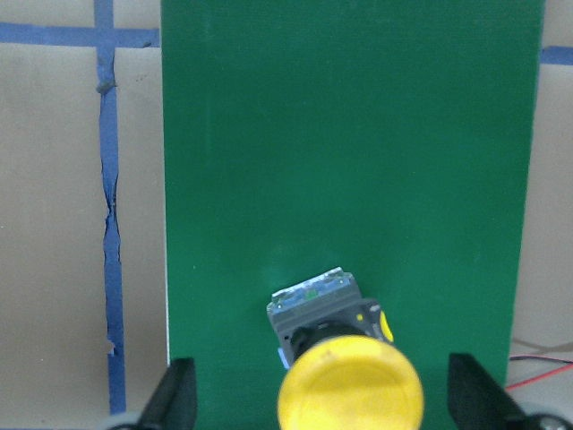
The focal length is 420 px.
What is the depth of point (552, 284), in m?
0.254
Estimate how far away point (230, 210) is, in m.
0.171
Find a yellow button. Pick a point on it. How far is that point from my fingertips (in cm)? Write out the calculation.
Where the fingertips would meet: at (318, 365), depth ≈ 16.0 cm
Yellow button: at (349, 382), depth ≈ 13.7 cm
Ahead = object depth − fingertip depth = 13.7 − 16.0 = -2.3 cm
Right of the fingertips ≈ 0.8 cm
Down from the fingertips ≈ -0.2 cm
Total distance = √(ahead² + right² + down²) = √((-2.3)² + 0.8² + (-0.2)²) = 2.4 cm
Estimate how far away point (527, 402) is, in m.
0.265
